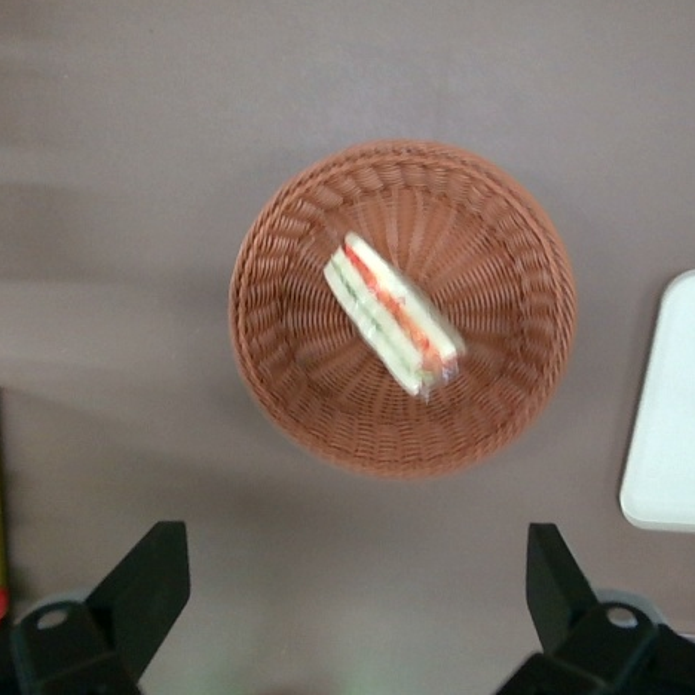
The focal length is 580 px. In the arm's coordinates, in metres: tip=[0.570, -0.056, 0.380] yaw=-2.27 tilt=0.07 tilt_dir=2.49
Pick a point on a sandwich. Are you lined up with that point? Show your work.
Sandwich: pixel (394, 314)
Going straight down, the gripper lands at: (385, 324)
Gap right in the image: about 0.007 m
Gap up in the image: about 0.009 m
Image right, in the arm's axes = (cos(yaw), sin(yaw)) = (cos(-2.27), sin(-2.27)) = (-0.644, -0.765)
Image up, in the arm's axes = (-sin(yaw), cos(yaw)) = (0.765, -0.644)
Move = gap right * image right + gap up * image up = 0.007 * (-0.644, -0.765) + 0.009 * (0.765, -0.644) = (0.002, -0.011) m
Target = tip + move = (0.570, -0.056) + (0.002, -0.011) = (0.572, -0.067) m
Distance to move = sqrt(0.002^2 + (-0.011)^2) = 0.011 m
Lined up (within 0.02 m)? 0.011 < 0.02, so yes
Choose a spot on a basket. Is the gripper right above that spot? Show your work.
Basket: pixel (284, 385)
Going straight down, the gripper lands at: (385, 324)
Gap right in the image: about -0.096 m
Gap up in the image: about -0.069 m
Image right, in the arm's axes = (cos(yaw), sin(yaw)) = (cos(-2.27), sin(-2.27)) = (-0.644, -0.765)
Image up, in the arm's axes = (-sin(yaw), cos(yaw)) = (0.765, -0.644)
Move = gap right * image right + gap up * image up = -0.096 * (-0.644, -0.765) + (-0.069) * (0.765, -0.644) = (0.009, 0.118) m
Target = tip + move = (0.570, -0.056) + (0.009, 0.118) = (0.579, 0.062) m
Distance to move = sqrt(0.009^2 + 0.118^2) = 0.118 m
Lined up (within 0.02 m)? 0.118 >= 0.02, so no
